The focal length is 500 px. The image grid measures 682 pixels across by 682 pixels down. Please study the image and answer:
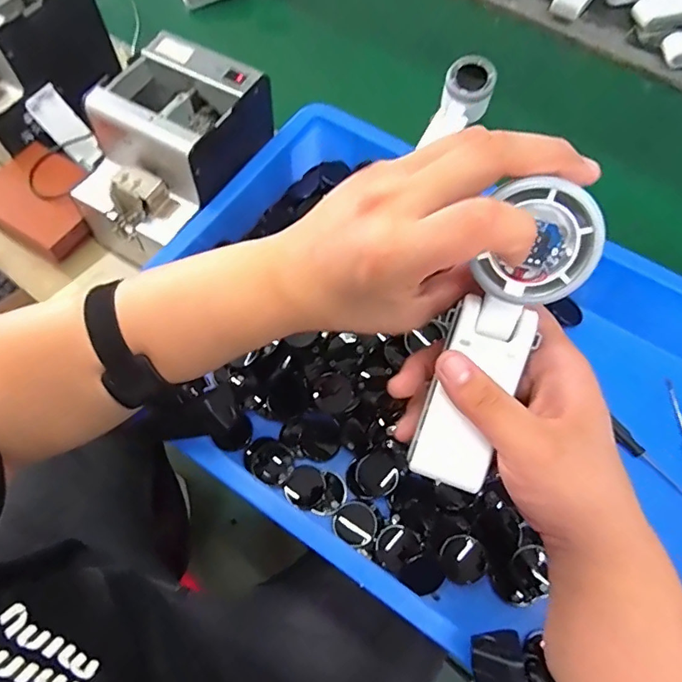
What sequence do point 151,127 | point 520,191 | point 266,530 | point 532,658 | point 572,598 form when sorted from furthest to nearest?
point 266,530
point 151,127
point 532,658
point 572,598
point 520,191

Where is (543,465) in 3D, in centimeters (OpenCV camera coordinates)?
(9.5, 6.0, 24.1)

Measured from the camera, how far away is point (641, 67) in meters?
0.749

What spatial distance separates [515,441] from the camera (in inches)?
9.66

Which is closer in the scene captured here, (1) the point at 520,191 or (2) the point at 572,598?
(1) the point at 520,191

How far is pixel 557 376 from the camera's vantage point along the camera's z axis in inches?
10.40

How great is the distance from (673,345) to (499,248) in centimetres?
39.2

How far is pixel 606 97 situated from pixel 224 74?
0.582m

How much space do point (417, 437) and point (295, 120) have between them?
40.2cm

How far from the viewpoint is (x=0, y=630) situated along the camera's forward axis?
0.249 m

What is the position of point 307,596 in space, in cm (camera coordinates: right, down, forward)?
(-3.9, 29.2, 55.1)

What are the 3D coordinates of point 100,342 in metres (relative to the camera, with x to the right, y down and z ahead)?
(-0.152, 0.001, 0.304)

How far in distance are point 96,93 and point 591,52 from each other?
2.238 feet

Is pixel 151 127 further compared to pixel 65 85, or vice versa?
pixel 65 85

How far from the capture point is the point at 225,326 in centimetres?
29.5

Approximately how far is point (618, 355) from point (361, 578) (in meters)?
0.347

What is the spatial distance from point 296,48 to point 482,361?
752mm

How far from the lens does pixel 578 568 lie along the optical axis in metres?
0.265

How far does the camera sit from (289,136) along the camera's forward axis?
1.739 ft

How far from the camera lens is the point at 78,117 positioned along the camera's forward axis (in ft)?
1.956

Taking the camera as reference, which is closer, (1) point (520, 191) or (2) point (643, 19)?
(1) point (520, 191)

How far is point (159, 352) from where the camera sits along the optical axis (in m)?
0.302

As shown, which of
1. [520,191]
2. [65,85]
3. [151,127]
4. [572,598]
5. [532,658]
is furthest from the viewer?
[65,85]
